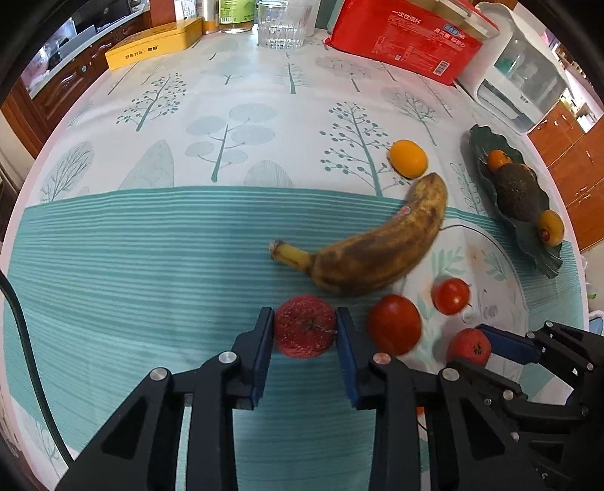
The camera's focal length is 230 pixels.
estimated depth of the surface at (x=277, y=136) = 18 cm
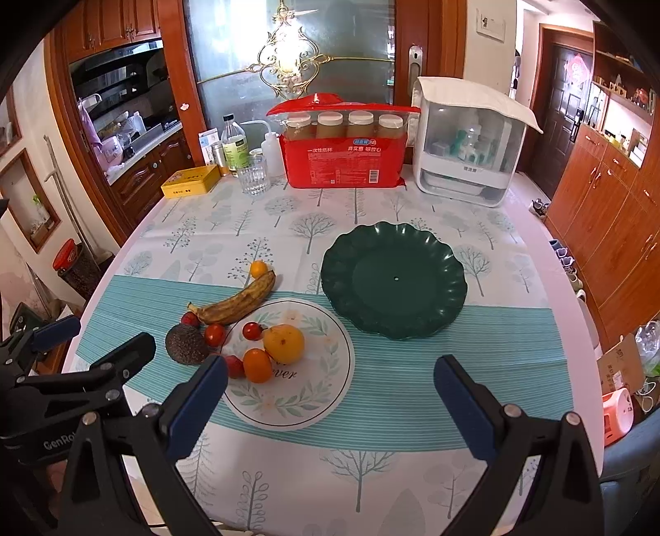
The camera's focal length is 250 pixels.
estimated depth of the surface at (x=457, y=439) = 25 cm
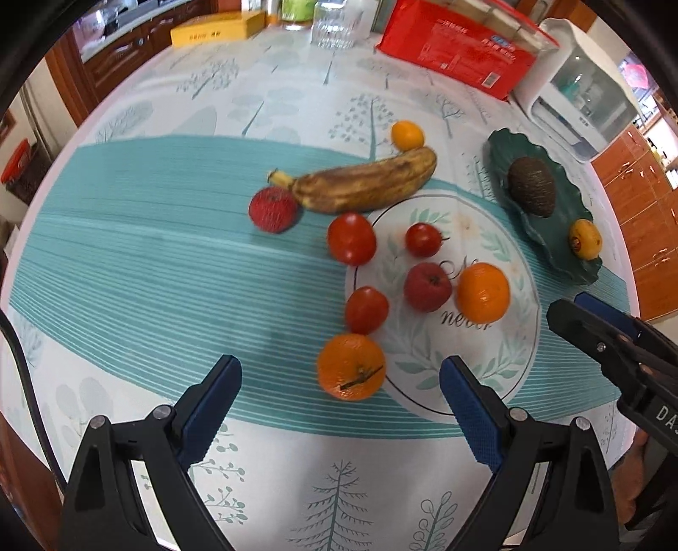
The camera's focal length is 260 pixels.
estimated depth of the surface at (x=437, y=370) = 17 cm
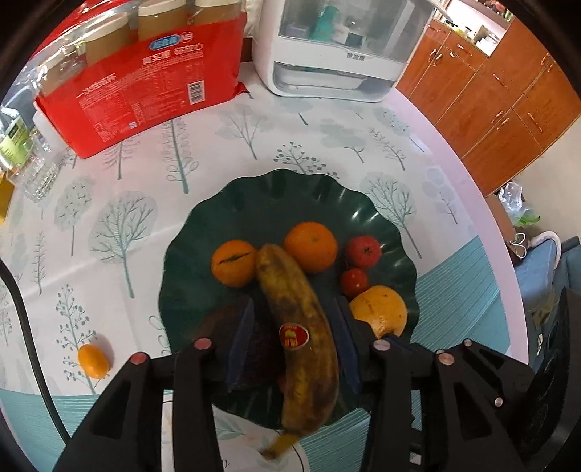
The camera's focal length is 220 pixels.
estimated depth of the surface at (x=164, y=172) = 23 cm
